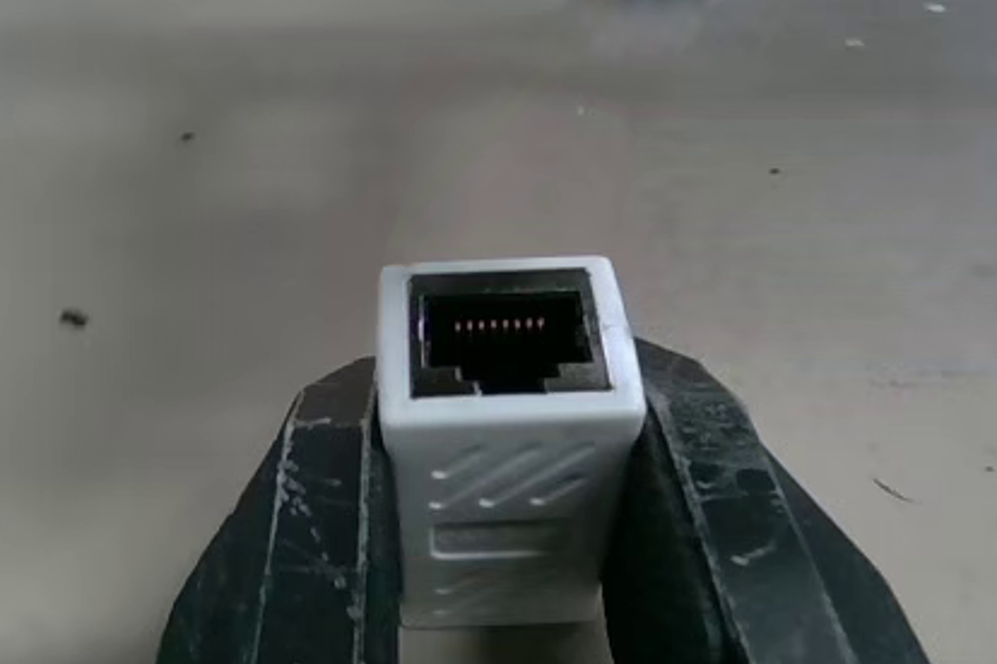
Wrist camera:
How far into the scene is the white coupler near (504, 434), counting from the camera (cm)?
7.6 cm
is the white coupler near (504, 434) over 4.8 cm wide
No
